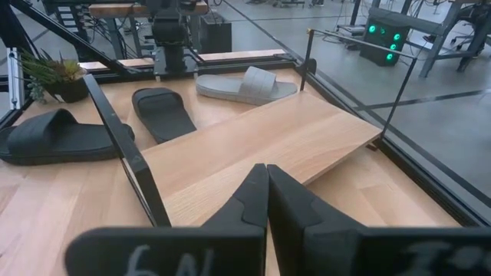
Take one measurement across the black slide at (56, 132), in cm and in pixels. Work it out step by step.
True span ~ 9.4 cm
Edges: (55, 111), (59, 163)
Apparent span = sqrt((59 - 55)**2 + (163 - 111)**2) = 52 px
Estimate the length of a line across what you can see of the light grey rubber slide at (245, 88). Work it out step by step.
True span ~ 8.6 cm
Edges: (243, 102), (249, 68)
Apparent span = sqrt((249 - 243)**2 + (102 - 68)**2) = 35 px
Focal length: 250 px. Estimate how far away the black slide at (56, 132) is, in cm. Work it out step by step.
Distance = focal length * true span / apparent span = 250 * 9.4 / 52 = 45.2 cm
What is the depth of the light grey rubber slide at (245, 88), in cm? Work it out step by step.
Distance = focal length * true span / apparent span = 250 * 8.6 / 35 = 61.4 cm
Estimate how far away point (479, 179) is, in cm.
168.2
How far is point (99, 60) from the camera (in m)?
0.661
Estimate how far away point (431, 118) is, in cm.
228.1
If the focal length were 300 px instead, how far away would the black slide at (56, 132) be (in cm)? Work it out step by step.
Distance = focal length * true span / apparent span = 300 * 9.4 / 52 = 54.2 cm
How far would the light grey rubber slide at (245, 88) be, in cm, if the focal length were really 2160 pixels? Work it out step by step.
Distance = focal length * true span / apparent span = 2160 * 8.6 / 35 = 530.7 cm
